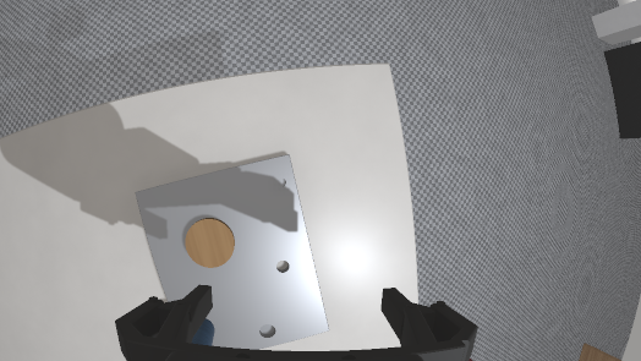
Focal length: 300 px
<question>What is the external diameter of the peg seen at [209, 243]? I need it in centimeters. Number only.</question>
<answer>4</answer>
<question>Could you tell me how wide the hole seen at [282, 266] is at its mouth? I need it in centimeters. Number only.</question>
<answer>1</answer>
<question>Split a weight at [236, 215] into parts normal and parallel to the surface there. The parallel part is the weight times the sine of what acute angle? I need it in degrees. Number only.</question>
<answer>0</answer>
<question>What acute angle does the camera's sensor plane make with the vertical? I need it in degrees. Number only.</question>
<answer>76</answer>
